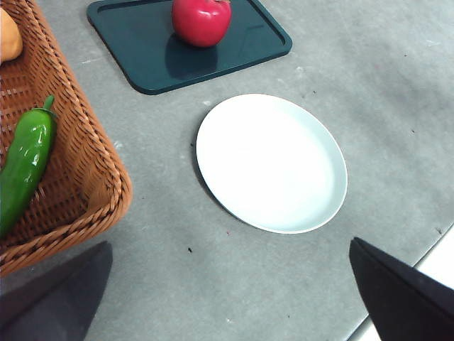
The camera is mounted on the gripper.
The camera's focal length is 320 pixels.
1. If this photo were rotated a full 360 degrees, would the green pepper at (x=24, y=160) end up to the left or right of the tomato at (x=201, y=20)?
left
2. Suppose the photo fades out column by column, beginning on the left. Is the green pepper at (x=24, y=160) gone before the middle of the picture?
yes
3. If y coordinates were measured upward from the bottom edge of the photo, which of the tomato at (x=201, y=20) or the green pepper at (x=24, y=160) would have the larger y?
the tomato
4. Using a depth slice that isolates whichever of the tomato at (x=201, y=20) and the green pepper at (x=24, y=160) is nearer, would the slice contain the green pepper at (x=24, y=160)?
yes
